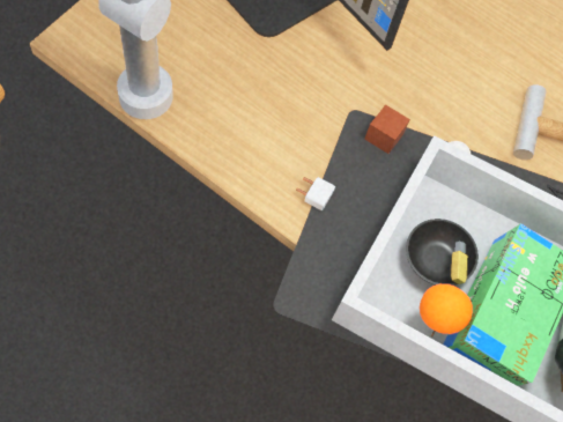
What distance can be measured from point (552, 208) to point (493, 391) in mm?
249

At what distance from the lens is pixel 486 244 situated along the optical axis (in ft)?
3.323

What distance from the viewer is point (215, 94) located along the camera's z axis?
107.8cm

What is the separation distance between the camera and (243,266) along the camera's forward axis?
1.738 metres

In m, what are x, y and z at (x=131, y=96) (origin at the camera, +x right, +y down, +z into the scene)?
(-0.204, -0.155, 1.023)

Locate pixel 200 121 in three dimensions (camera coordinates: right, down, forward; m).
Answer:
(-0.113, -0.124, 1.057)

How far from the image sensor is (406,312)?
0.962m

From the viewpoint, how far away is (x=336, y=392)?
1.636 metres

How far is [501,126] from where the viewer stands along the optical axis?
109.9 cm

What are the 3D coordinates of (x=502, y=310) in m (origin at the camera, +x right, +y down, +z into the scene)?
(0.256, 0.116, 0.895)

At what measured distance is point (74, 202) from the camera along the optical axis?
1.765 meters

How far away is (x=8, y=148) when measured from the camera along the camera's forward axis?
180.9 cm

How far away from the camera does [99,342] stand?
1.629 metres
